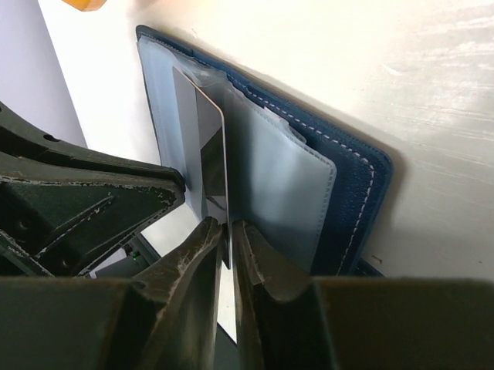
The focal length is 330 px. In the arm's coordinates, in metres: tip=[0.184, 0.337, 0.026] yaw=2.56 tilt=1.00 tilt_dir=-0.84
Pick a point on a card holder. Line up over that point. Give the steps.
Card holder: at (309, 196)
Going straight down, the gripper lands at: (257, 210)
Error right in the picture: about 0.034 m
Error up in the picture: about 0.034 m
Picture right, in the arm's axes = (cos(yaw), sin(yaw)) = (cos(2.56), sin(2.56)) = (-0.836, 0.549)
Picture up, in the arm's axes = (-sin(yaw), cos(yaw)) = (-0.549, -0.836)
Move = error right * picture right + error up * picture up = 0.034 * (-0.836, 0.549) + 0.034 * (-0.549, -0.836) = (-0.047, -0.010) m
Target = tip + move = (0.184, 0.337) + (-0.047, -0.010) = (0.137, 0.327) m
Distance to move = sqrt((-0.047)^2 + (-0.010)^2) = 0.048 m
Lined up before moving (within 0.02 m)? 0.048 >= 0.02, so no
